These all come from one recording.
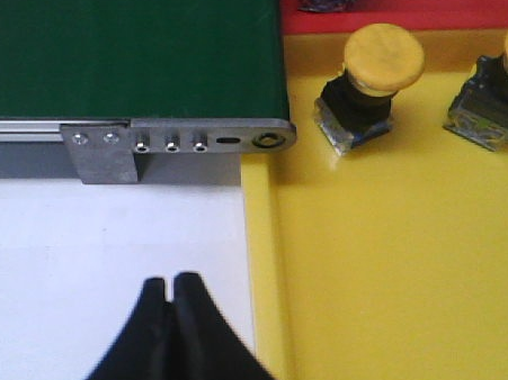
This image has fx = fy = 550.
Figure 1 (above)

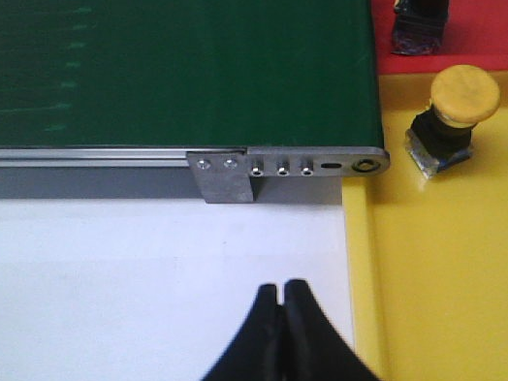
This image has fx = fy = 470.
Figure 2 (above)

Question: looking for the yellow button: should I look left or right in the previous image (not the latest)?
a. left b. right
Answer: b. right

